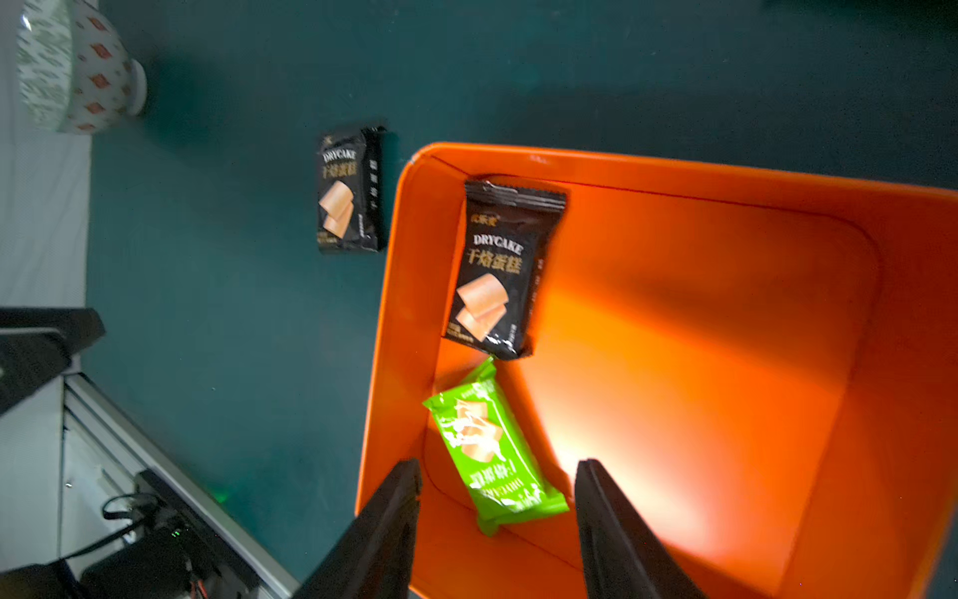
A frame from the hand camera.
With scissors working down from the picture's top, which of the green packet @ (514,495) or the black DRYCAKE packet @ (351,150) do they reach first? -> the black DRYCAKE packet
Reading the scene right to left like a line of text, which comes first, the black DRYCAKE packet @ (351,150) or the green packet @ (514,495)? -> the green packet
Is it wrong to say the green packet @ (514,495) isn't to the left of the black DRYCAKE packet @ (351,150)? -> no
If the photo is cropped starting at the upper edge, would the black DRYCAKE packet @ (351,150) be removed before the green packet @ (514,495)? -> yes
